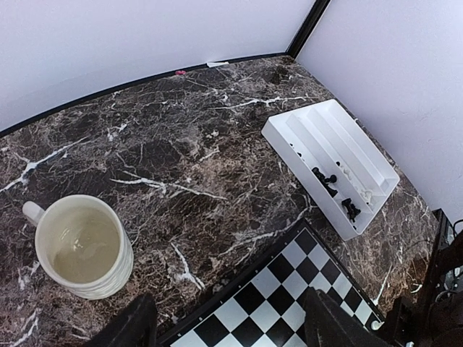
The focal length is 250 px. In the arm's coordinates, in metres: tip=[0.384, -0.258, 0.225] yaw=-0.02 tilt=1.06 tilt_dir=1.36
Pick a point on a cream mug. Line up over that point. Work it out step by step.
Cream mug: at (84, 251)
Where the gripper would land: (173, 317)
Error right in the picture ≈ -0.116 m
Error up in the picture ≈ 0.064 m
Picture right, in the arm's axes = (cos(yaw), sin(yaw)) = (cos(-0.02), sin(-0.02)) = (1.000, -0.020)
Picture up, in the arm's axes = (-sin(yaw), cos(yaw)) = (0.020, 1.000)
Move = error right × picture right + error up × picture up = -0.116 × (1.000, -0.020) + 0.064 × (0.020, 1.000) = (-0.115, 0.066) m
New position = tip + move = (0.384, -0.258) + (-0.115, 0.066) = (0.269, -0.192) m
Length of the move = √((-0.115)² + 0.066²) = 0.133 m
Lined up already (within 0.02 m)? 0.133 ≥ 0.02, so no
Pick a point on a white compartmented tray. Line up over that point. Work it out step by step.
White compartmented tray: at (314, 137)
Where the gripper would land: (173, 317)
Error right in the picture ≈ 0.237 m
Error up in the picture ≈ 0.316 m
Picture right, in the arm's axes = (cos(yaw), sin(yaw)) = (cos(-0.02), sin(-0.02)) = (1.000, -0.020)
Picture up, in the arm's axes = (-sin(yaw), cos(yaw)) = (0.020, 1.000)
Move = error right × picture right + error up × picture up = 0.237 × (1.000, -0.020) + 0.316 × (0.020, 1.000) = (0.243, 0.311) m
New position = tip + move = (0.384, -0.258) + (0.243, 0.311) = (0.627, 0.053) m
Length of the move = √(0.243² + 0.311²) = 0.395 m
Lined up already (within 0.02 m)? 0.395 ≥ 0.02, so no
